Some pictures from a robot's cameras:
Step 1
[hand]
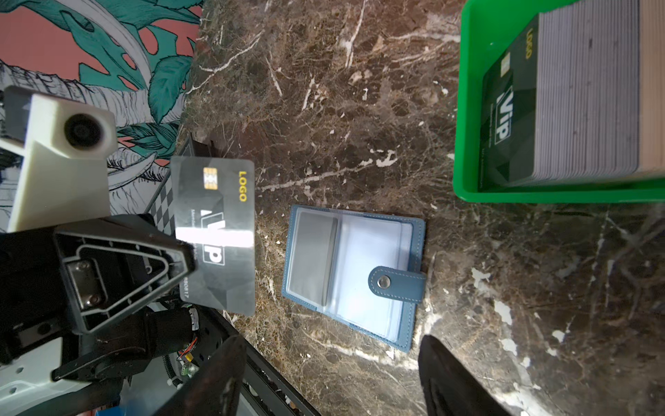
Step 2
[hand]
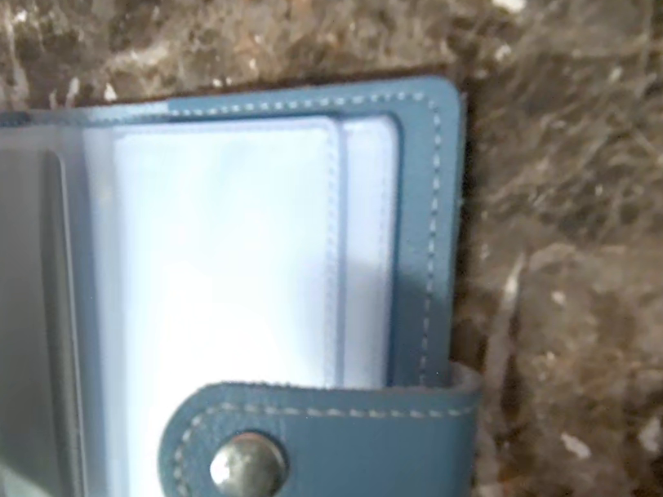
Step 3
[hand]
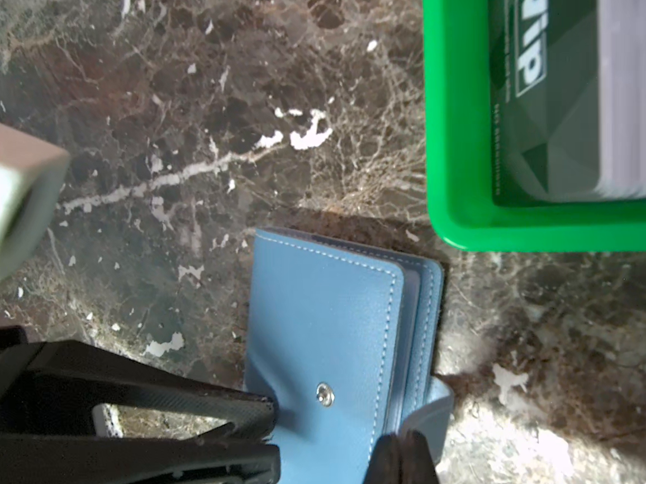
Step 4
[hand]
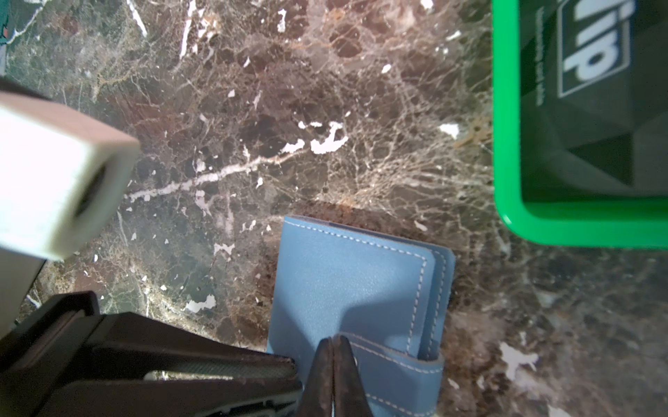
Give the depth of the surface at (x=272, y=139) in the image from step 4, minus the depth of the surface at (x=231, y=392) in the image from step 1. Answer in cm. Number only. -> 6.5
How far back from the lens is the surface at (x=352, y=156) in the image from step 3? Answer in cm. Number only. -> 15.2
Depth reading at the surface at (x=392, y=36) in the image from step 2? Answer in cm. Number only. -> 9.4
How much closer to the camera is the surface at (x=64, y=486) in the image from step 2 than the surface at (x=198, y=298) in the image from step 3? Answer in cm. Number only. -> 8.0
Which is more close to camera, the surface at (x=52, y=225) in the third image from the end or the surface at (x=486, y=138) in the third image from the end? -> surface at (x=486, y=138) in the third image from the end
